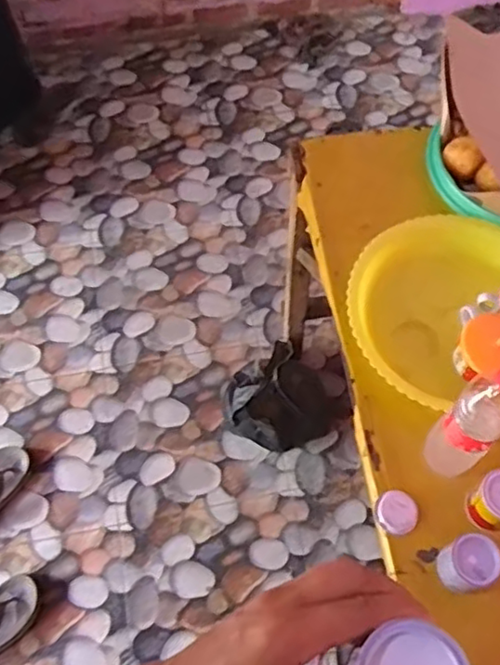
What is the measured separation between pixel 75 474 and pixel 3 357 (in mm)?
381

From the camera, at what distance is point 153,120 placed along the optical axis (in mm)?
2079

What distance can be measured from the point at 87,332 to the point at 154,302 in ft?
0.623

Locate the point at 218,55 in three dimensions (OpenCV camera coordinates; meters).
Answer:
(-0.100, -0.912, 2.143)

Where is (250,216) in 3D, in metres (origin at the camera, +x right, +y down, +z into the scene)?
(0.003, -0.333, 1.861)

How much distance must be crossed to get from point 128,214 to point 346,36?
965 mm

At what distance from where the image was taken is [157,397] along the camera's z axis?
1610 millimetres

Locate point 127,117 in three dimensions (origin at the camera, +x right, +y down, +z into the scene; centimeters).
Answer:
(-38.4, -67.9, 206.8)

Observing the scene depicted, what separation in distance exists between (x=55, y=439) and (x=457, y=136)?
3.720 feet

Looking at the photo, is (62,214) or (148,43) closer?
(62,214)

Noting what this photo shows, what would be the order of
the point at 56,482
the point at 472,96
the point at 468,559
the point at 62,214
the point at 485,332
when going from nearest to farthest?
the point at 468,559, the point at 485,332, the point at 472,96, the point at 56,482, the point at 62,214

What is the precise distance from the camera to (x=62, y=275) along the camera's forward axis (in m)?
1.786

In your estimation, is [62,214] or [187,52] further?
[187,52]

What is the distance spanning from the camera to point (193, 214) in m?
1.880

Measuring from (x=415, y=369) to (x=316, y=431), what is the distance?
0.787m

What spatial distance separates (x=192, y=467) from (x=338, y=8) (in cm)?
163.7

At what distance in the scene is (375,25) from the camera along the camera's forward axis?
2.224 m

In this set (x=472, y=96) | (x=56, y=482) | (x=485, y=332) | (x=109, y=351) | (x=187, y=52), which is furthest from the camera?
(x=187, y=52)

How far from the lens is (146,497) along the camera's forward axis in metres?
1.497

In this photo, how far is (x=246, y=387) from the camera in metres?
1.376

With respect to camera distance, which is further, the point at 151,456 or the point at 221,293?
the point at 221,293

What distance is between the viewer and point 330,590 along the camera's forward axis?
13.15 inches

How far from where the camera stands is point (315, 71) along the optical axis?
6.971 feet
